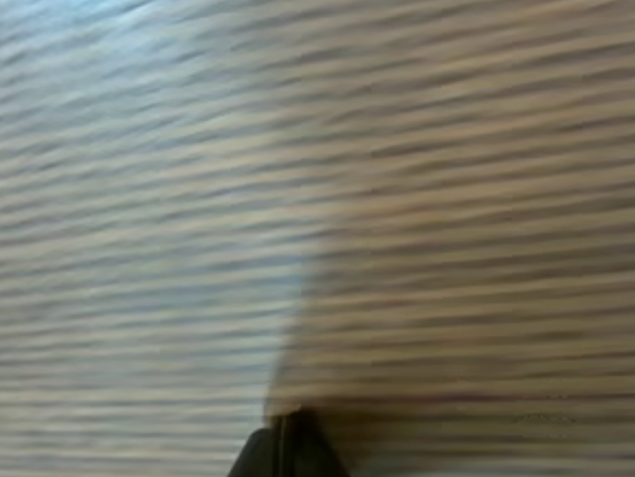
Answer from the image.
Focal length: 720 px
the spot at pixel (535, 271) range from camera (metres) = 0.078
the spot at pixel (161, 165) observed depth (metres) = 0.083
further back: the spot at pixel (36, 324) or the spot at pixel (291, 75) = spot at pixel (36, 324)
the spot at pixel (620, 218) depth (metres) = 0.072
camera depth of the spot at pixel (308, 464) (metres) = 0.082
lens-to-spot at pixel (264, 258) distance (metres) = 0.085
